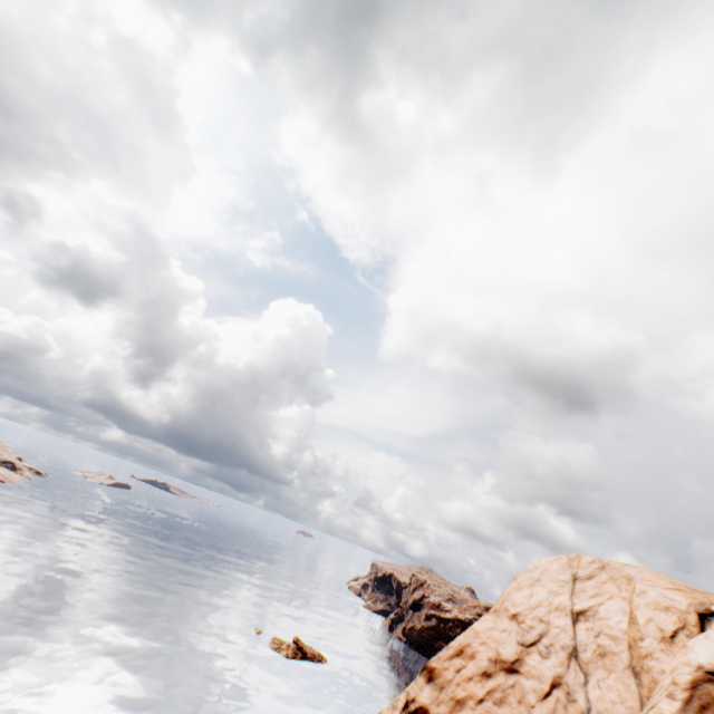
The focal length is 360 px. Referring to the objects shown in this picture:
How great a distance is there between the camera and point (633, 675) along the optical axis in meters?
26.8

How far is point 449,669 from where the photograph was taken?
39719 millimetres

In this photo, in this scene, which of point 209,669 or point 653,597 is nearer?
point 653,597

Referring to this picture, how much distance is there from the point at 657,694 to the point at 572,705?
19917 millimetres

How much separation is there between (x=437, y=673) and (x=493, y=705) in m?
7.51

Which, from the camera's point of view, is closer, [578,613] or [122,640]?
[578,613]

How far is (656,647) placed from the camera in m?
26.0

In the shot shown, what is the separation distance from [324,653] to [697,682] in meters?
68.3

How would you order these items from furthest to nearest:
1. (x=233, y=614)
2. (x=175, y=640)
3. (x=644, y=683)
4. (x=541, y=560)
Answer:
1. (x=233, y=614)
2. (x=175, y=640)
3. (x=541, y=560)
4. (x=644, y=683)

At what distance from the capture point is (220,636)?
57188 mm

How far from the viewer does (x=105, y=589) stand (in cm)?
5903

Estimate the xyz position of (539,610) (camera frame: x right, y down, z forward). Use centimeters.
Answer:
(1972, 2744, 3859)

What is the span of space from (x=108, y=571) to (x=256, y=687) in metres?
39.4

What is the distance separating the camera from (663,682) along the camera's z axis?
669 inches

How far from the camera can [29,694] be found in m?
32.2

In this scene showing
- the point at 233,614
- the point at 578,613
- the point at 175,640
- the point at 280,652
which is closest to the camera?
the point at 578,613

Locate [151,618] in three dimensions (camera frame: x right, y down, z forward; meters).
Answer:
(-31.55, 40.10, 54.72)

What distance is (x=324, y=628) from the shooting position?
79375 mm

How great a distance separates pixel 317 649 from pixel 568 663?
50.3m

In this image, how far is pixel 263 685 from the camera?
47531 millimetres

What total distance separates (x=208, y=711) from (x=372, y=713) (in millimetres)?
25028

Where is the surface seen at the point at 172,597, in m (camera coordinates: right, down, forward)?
(-34.04, 44.32, 65.81)
